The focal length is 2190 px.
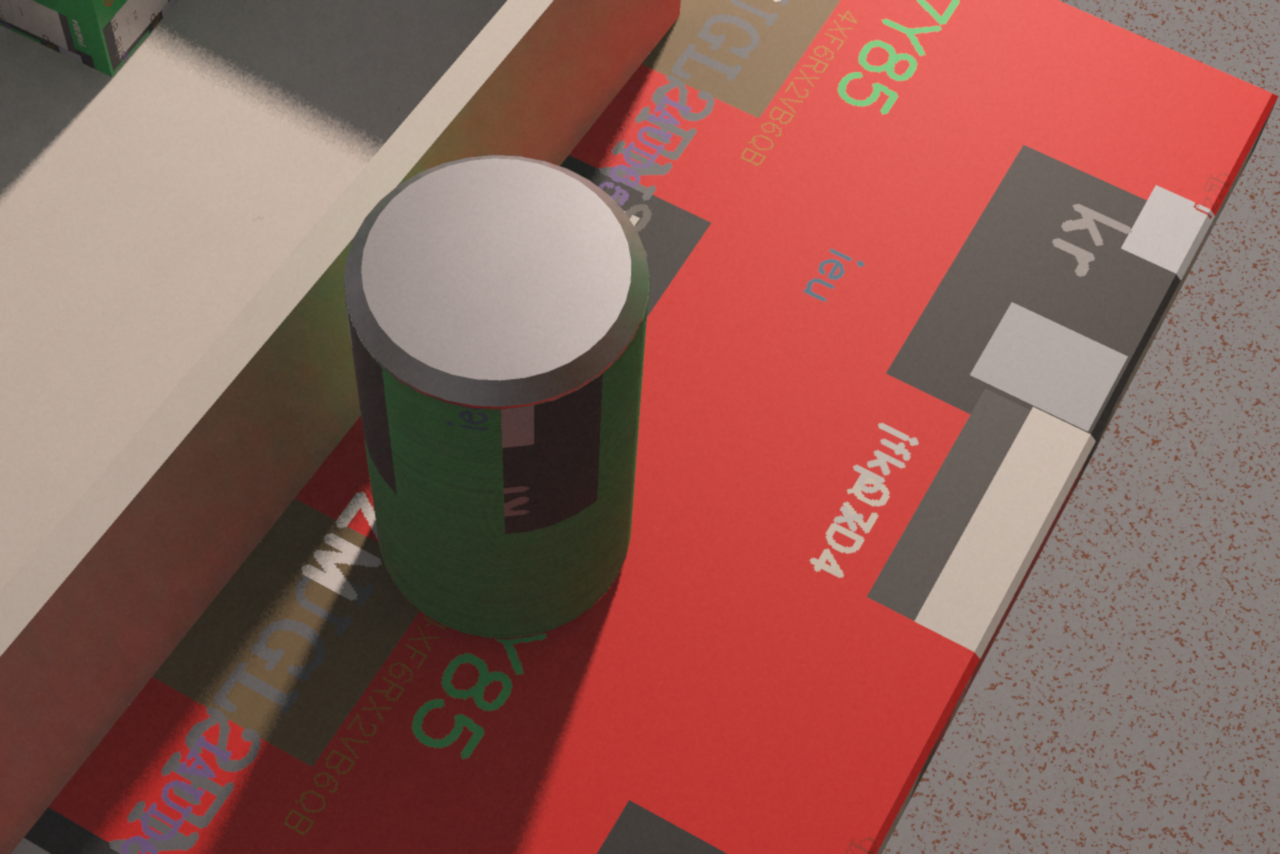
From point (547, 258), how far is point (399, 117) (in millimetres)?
184

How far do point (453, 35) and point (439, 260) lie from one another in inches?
8.03

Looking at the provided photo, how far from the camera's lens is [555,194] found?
0.482 m

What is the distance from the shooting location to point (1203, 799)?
1289 mm

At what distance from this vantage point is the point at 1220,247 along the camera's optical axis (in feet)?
4.903

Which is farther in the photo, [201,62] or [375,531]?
[201,62]

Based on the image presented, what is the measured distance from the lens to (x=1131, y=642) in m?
1.339

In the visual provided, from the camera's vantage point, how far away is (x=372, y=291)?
0.467 m

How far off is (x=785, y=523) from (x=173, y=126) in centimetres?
21.5

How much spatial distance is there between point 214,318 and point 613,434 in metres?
0.160

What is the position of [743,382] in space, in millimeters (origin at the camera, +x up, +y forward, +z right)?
(12, 603, 28)

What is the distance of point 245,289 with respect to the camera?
0.609m

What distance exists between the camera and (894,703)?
55.6 centimetres

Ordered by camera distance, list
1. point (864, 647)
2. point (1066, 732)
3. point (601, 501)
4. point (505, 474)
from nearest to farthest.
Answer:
point (505, 474) → point (601, 501) → point (864, 647) → point (1066, 732)

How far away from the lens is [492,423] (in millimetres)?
464

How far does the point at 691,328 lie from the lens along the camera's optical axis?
611mm

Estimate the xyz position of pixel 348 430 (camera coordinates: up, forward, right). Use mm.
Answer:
(-1, 590, -78)

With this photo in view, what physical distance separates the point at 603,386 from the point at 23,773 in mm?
168

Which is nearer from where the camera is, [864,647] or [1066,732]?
[864,647]

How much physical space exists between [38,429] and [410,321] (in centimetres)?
16.5

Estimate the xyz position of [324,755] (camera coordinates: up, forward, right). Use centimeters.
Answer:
(-8.1, 54.3, -7.8)

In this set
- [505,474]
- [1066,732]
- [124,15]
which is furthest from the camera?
[1066,732]

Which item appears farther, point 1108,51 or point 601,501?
point 1108,51
